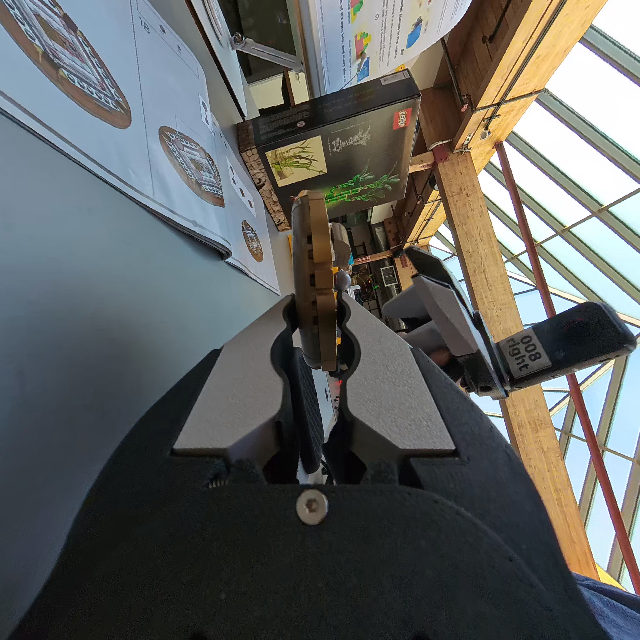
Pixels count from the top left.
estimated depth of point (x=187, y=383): 0.081 m
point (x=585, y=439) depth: 4.289 m
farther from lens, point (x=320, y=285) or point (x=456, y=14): point (x=456, y=14)
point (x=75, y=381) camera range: 0.100 m
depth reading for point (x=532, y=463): 3.872 m
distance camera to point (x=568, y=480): 3.777 m
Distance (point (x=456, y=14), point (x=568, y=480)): 5.416 m
